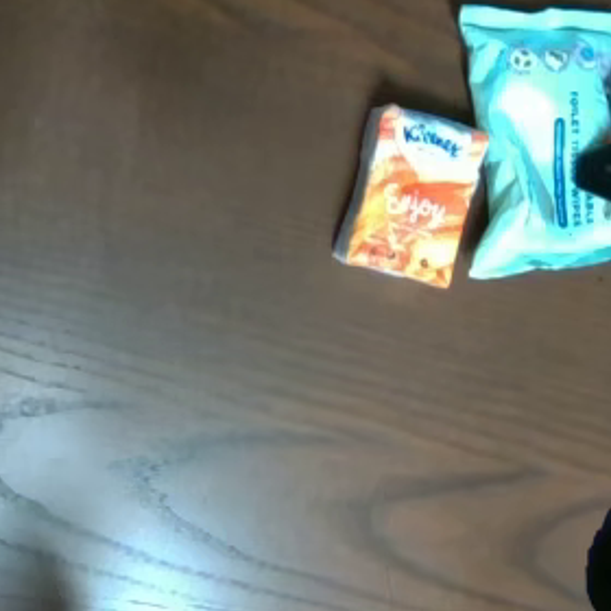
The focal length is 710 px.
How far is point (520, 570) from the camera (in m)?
0.378
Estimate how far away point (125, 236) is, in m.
0.324
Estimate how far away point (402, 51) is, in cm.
33.4
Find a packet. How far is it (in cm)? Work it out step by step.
Pixel: (542, 55)
Opposite edges: (549, 9), (549, 269)
Apparent span = 269 − 9 = 260 px
Actual span ≈ 12.1 cm
Distance = focal length × actual span ÷ apparent span = 710 × 12.1 ÷ 260 = 33.0 cm
